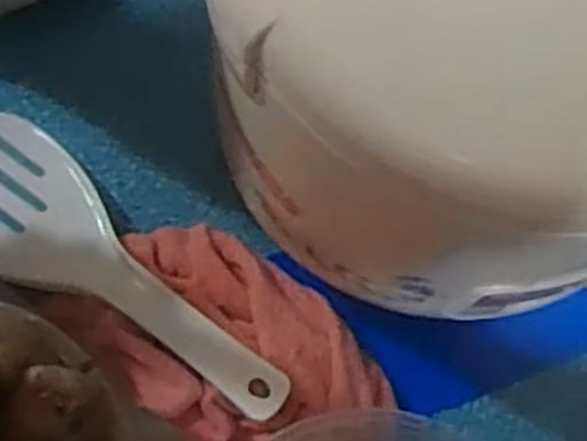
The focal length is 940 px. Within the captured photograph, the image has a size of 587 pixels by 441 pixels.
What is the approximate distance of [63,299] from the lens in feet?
1.68

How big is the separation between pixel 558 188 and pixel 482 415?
0.26m

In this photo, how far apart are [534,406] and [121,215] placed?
0.26m

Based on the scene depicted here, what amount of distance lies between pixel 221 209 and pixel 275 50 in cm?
24.6

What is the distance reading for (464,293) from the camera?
44.1 cm

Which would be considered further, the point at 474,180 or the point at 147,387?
the point at 147,387

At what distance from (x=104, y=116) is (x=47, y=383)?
0.23 m

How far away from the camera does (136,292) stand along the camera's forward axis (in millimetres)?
506

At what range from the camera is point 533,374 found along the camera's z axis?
1.787ft

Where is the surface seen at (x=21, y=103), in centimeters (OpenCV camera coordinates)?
(-16.5, -7.1, 56.5)

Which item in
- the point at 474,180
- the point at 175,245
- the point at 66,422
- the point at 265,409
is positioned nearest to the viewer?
the point at 474,180

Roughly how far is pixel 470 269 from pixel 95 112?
0.28 metres

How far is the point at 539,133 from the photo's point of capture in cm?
30.5

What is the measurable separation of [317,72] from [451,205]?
0.07 m

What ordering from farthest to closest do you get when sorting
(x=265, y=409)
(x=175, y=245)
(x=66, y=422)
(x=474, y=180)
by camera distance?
(x=175, y=245)
(x=265, y=409)
(x=66, y=422)
(x=474, y=180)

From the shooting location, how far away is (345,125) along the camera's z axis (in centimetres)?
32.1

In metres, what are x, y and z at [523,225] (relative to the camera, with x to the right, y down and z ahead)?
(0.080, 0.002, 0.330)

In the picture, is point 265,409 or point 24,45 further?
point 24,45

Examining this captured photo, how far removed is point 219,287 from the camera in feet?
1.71

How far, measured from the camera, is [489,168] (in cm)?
31.0

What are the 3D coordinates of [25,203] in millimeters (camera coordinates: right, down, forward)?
(-154, -10, 539)

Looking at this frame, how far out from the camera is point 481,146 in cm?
30.9

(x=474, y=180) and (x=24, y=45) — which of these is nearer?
(x=474, y=180)
